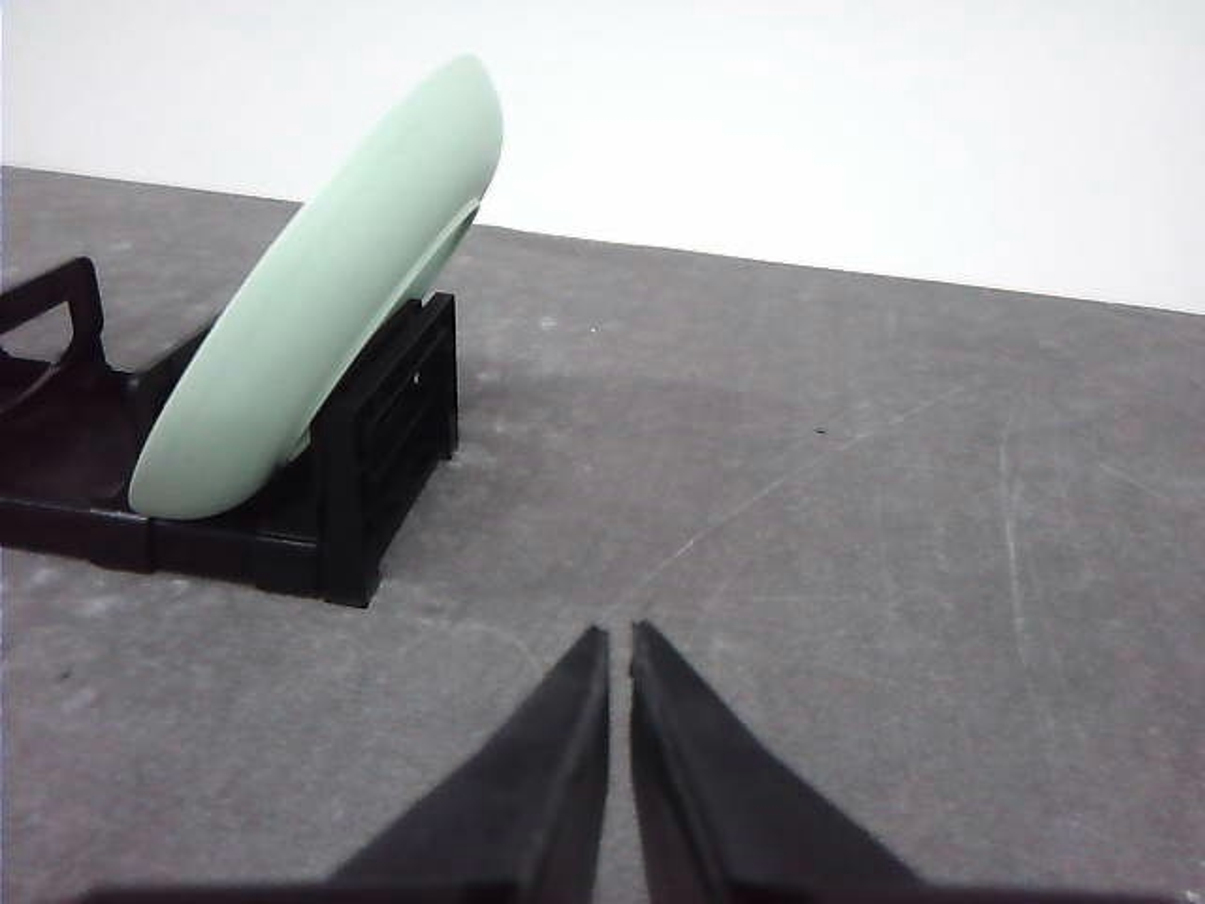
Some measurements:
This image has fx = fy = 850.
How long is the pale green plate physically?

17 centimetres

